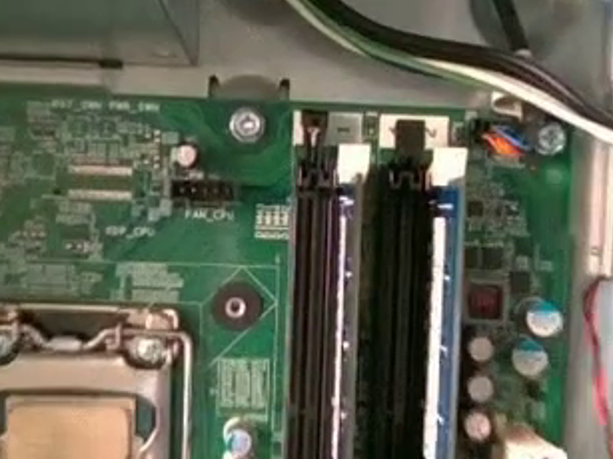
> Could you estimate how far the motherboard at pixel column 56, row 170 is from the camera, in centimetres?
18.8 cm
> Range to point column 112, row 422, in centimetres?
18.3 cm
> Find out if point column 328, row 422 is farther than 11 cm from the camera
yep
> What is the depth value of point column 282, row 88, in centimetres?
19.9 cm
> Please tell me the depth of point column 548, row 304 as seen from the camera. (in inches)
7.4 in
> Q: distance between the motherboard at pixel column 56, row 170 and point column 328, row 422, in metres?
0.088 m
